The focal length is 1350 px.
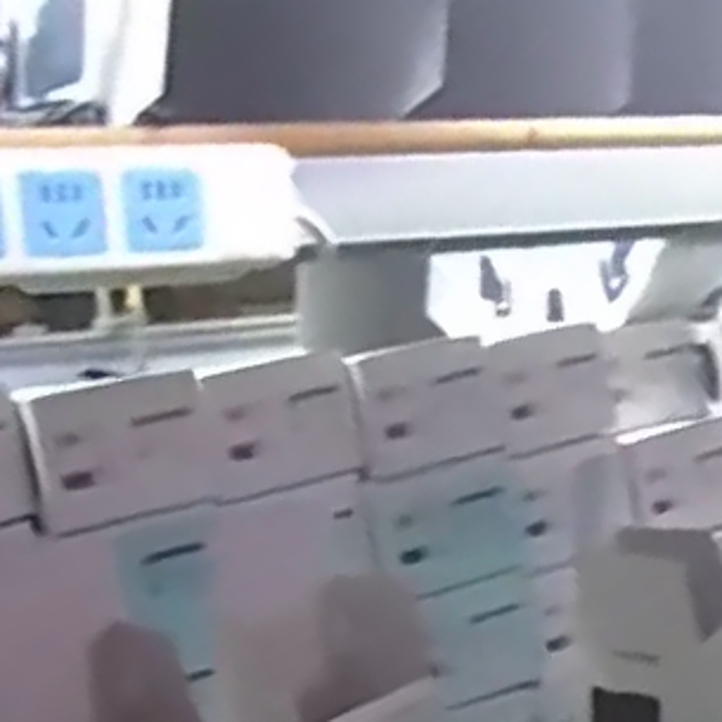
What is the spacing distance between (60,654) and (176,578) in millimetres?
116

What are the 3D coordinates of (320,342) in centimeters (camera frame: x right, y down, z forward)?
(-3.8, -1.8, 131.0)

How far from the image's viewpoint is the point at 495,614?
4.216 feet

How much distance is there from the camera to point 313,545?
3.943ft

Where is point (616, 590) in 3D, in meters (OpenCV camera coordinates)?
(0.215, 0.193, 1.124)

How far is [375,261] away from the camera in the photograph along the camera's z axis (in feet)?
4.041

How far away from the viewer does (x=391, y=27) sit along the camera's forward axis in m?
0.828

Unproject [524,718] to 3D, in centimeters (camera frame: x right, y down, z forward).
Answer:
(15.9, 34.7, 129.2)

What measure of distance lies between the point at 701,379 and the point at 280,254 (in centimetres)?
98.3

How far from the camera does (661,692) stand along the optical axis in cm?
109.2

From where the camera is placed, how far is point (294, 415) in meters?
1.217

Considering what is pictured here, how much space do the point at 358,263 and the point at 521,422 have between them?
241 mm

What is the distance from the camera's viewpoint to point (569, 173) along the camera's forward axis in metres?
0.694

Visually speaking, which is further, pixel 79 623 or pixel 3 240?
pixel 79 623

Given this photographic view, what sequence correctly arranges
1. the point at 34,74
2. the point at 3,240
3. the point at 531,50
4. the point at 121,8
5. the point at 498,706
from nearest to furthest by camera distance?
the point at 3,240
the point at 121,8
the point at 34,74
the point at 531,50
the point at 498,706

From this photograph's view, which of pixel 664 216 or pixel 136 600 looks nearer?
pixel 664 216

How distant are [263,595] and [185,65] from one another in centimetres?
52.8

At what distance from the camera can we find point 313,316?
128.2 centimetres

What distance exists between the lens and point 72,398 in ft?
3.723

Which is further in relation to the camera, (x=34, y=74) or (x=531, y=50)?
(x=531, y=50)

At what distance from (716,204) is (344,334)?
60.4cm

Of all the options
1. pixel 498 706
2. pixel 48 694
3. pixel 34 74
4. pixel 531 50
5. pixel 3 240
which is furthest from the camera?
pixel 498 706

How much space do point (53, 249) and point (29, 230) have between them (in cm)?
1.2
